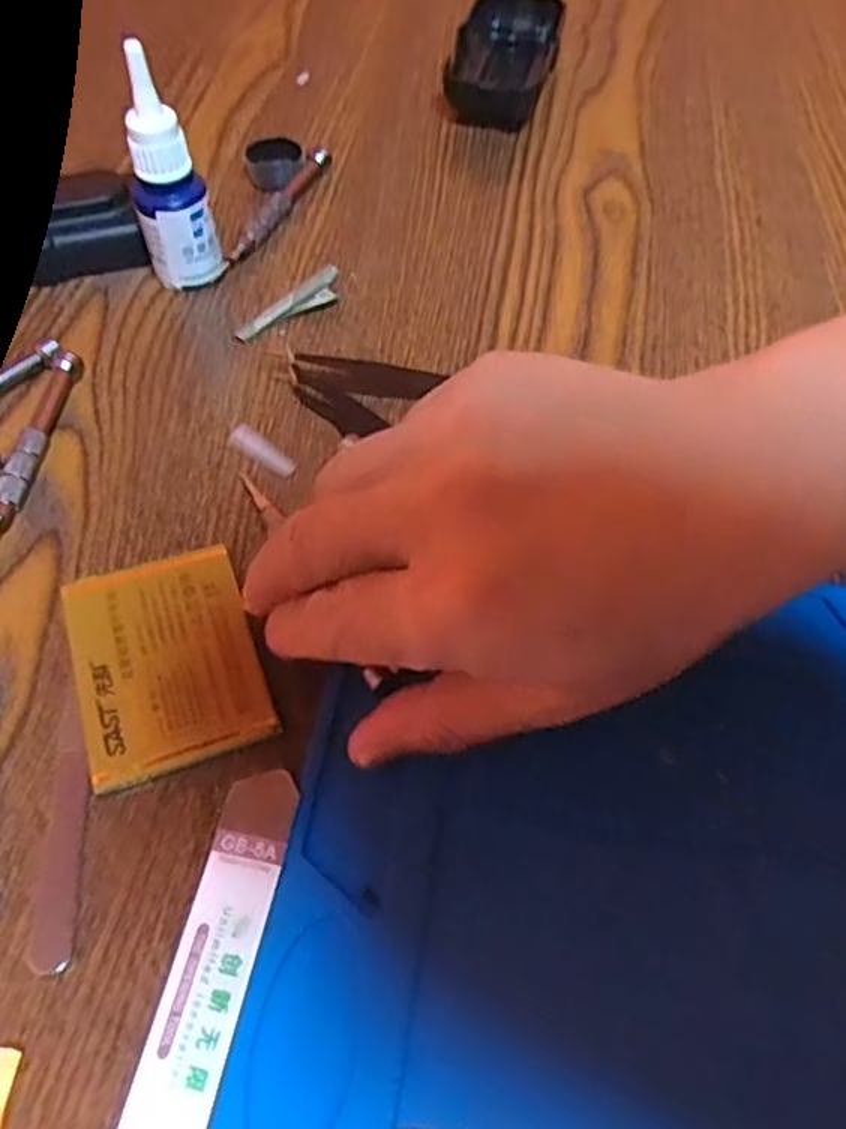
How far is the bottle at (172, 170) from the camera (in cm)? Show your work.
Opposite edges: (128, 38), (194, 289)
Actual span ≈ 10.6 cm
Apparent span = sqrt((194 - 128)^2 + (289 - 38)^2) = 260 px
Focal length ≈ 840 px
Distance from the camera = focal length * actual span / apparent span = 840 * 10.6 / 260 = 34.2 cm
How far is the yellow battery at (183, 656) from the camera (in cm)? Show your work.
Opposite edges: (128, 568), (188, 766)
Actual span ≈ 6.6 cm
Apparent span = sqrt((188 - 128)^2 + (766 - 568)^2) = 207 px
Distance from the camera = focal length * actual span / apparent span = 840 * 6.6 / 207 = 26.8 cm
